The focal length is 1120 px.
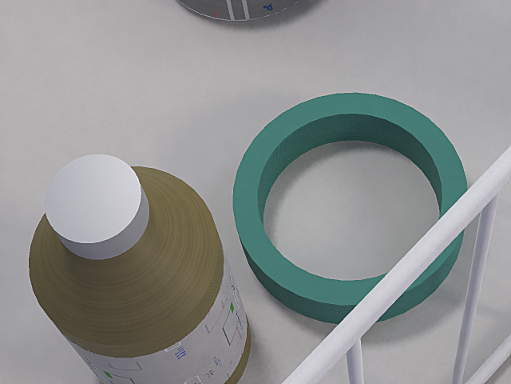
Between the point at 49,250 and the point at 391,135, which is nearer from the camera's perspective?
the point at 49,250

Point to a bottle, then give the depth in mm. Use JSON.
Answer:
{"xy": [138, 276], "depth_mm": 356}

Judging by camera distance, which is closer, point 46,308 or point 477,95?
point 46,308

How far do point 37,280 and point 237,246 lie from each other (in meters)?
0.128

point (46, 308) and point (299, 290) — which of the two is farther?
point (299, 290)

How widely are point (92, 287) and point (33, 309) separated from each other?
134 mm

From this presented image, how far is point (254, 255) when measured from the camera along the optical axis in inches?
17.95

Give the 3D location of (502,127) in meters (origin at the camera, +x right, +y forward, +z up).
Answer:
(0.109, 0.496, 0.028)

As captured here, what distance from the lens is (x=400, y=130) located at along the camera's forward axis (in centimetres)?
47.7

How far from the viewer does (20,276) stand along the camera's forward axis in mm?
490

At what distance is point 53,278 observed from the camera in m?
0.365

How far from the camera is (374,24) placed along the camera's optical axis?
0.526m

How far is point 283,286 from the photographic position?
1.472 feet

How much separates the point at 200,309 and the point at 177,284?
15mm

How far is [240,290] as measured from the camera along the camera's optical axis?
476 mm

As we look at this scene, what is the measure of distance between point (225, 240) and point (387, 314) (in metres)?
0.078

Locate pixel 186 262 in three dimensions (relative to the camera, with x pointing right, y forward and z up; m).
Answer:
(-0.022, 0.366, -0.023)

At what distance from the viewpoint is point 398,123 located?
0.475m
